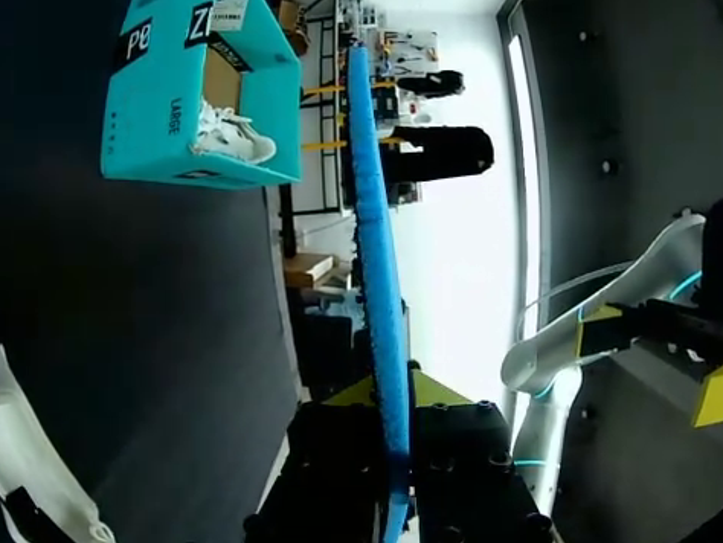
Input: From the camera, how far is point (212, 179)?
Output: approx. 0.46 meters
Input: Tell me how far into the scene point (473, 46) sits, measured from the camera.
Output: approx. 2.78 meters
Input: Point (632, 182) — depth?
Output: approx. 2.03 meters
Input: Please report the distance between the lens and point (144, 403).
Output: approx. 0.33 meters
Input: Report the depth value at point (273, 11).
Output: approx. 2.22 meters
Input: I'd like to know which is nearer the camera: point (232, 73) or point (325, 267).
Output: point (232, 73)
